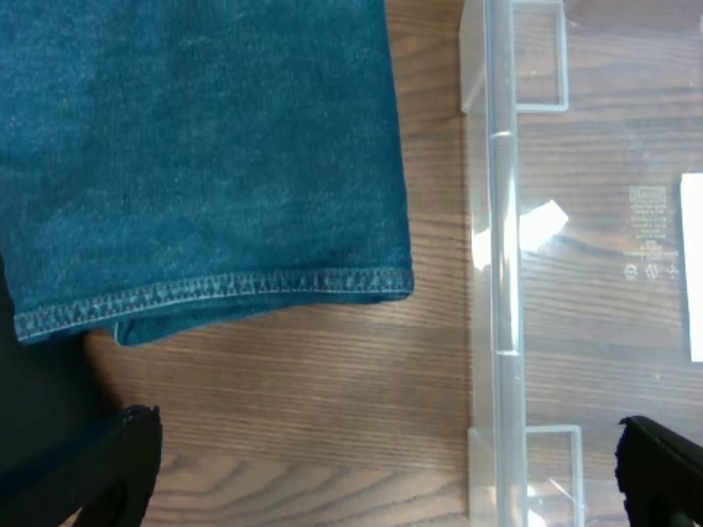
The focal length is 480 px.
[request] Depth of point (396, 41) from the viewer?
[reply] 313 mm
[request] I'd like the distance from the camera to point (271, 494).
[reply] 293 mm
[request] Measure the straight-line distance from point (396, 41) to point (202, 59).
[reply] 127 mm
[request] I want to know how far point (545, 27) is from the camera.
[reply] 311 mm
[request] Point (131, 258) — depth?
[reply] 251 mm
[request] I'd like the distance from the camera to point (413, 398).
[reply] 295 mm
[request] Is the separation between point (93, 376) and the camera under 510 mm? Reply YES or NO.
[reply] YES
